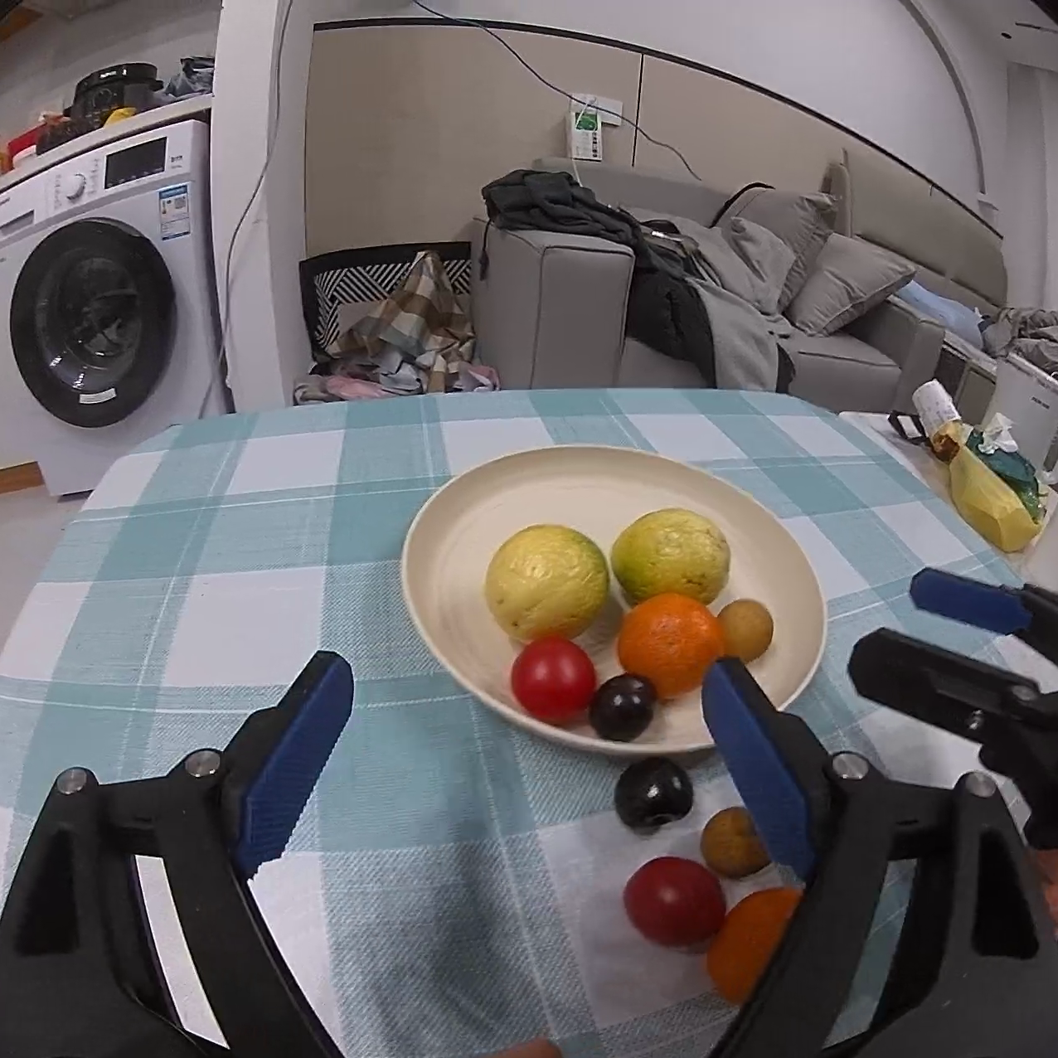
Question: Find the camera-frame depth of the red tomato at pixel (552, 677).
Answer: The depth is 17 centimetres.

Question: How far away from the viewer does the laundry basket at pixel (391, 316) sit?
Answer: I'd say 134 centimetres.

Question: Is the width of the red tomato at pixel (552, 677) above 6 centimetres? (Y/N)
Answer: N.

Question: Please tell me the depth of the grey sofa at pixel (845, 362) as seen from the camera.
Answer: The grey sofa at pixel (845, 362) sits about 110 centimetres away.

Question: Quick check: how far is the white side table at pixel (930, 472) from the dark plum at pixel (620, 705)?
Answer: 74 centimetres

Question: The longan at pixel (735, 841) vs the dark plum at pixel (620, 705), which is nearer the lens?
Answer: Pretty sure it's the longan.

